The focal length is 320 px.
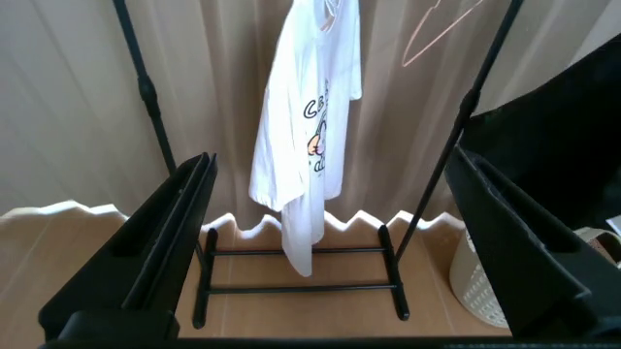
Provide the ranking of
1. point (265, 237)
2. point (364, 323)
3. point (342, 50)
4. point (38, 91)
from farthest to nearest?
point (265, 237) → point (364, 323) → point (38, 91) → point (342, 50)

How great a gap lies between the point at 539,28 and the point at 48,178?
173.6 centimetres

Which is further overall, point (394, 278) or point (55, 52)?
point (394, 278)

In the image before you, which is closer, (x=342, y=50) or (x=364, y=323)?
(x=342, y=50)

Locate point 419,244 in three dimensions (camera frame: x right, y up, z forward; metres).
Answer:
(0.490, -0.322, 1.397)

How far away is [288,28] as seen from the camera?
44.6 cm

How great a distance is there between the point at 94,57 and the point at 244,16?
437 mm

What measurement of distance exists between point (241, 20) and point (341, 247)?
0.947 metres

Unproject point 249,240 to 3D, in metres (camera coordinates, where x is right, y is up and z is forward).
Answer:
(-0.250, -0.296, 1.359)

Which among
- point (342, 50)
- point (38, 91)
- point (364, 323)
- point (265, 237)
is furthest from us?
point (265, 237)

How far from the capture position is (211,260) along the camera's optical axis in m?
1.280

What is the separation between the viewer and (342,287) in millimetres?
1223

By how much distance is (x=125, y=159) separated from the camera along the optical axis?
3.748ft

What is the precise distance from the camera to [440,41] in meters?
0.832

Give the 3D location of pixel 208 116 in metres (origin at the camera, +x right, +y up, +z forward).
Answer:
(-0.311, 0.171, 0.990)

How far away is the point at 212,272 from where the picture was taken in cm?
126.3

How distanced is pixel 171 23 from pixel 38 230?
1216 mm

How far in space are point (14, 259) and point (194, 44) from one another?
122.0 centimetres

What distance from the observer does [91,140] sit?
3.552ft

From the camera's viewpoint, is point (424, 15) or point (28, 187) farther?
point (28, 187)

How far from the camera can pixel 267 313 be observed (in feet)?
3.798

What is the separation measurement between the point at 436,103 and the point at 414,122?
8.8 centimetres

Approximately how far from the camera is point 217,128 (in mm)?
1023
